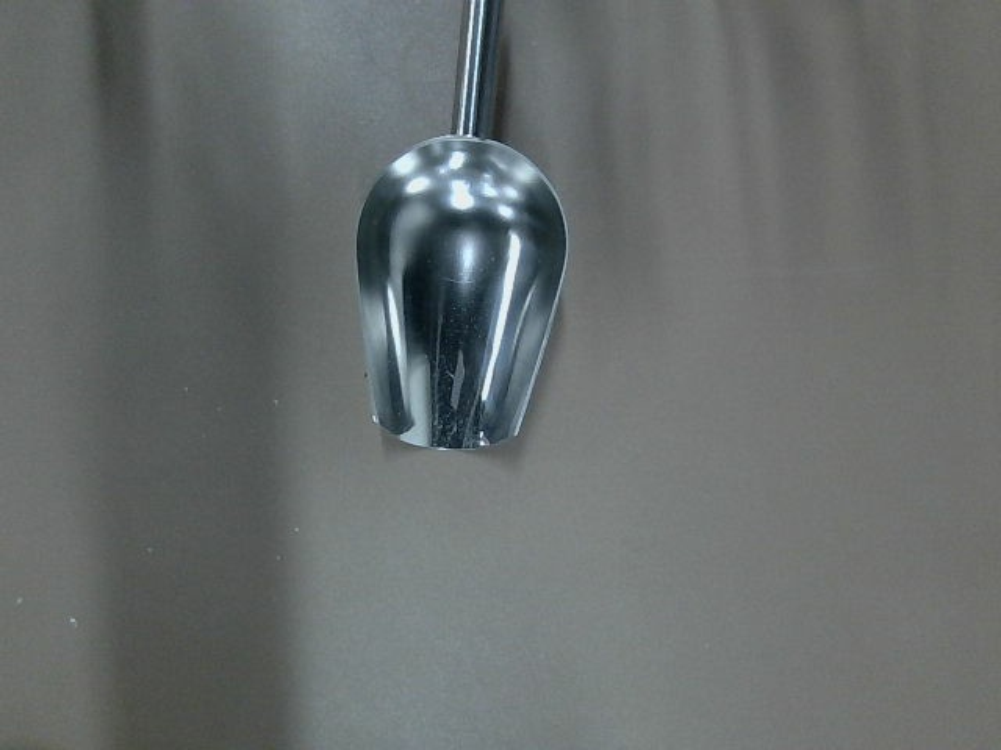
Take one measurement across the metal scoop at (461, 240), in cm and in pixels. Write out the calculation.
Actual size ≈ 18.5 cm
Edge pixels: (461, 46), (461, 447)
Size in the image = 447 - 46 = 401 px
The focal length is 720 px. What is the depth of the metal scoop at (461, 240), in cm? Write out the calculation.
Depth = focal length × actual size / size in the image = 720 × 18.5 / 401 = 33.2 cm
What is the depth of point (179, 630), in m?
0.349
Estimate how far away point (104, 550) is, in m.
0.347
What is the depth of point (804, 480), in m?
0.380
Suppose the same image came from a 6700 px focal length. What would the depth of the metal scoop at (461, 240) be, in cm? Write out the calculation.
Depth = focal length × actual size / size in the image = 6700 × 18.5 / 401 = 309.1 cm
